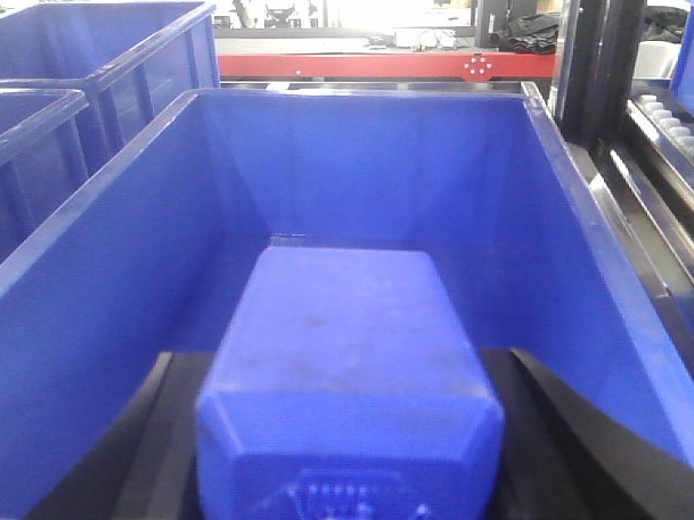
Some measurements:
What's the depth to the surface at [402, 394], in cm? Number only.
7.6
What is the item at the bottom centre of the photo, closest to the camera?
A blurry blue block-like object
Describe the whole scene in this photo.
The camera looks into a large, open blue bin, with a blurry blue block-like object and dark gripper parts close to the lens. More blue bins stand on the left, and a red rail runs across behind the main bin. The background is bright, with metal framing and some dark items at the upper right.
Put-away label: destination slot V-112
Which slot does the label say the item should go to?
The item should go to slot V-112.
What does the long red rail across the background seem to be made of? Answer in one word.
Metal
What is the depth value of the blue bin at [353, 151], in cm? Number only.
57.7
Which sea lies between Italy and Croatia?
The Adriatic Sea lies between Italy and Croatia.
